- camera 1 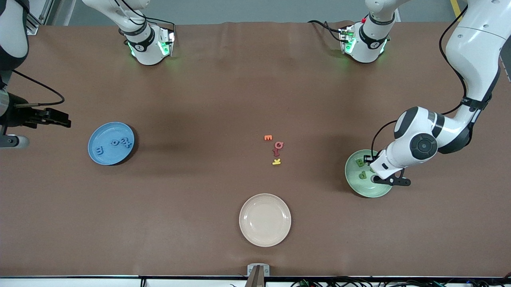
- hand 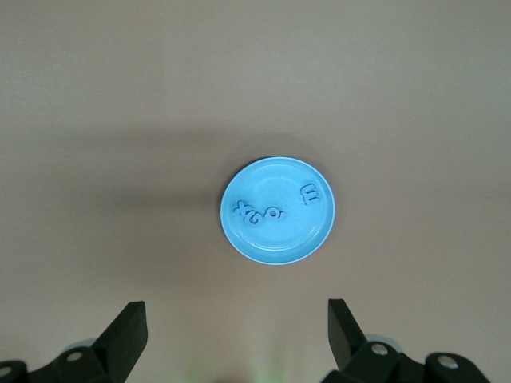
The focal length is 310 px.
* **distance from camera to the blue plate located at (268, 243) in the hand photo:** 56.4 cm
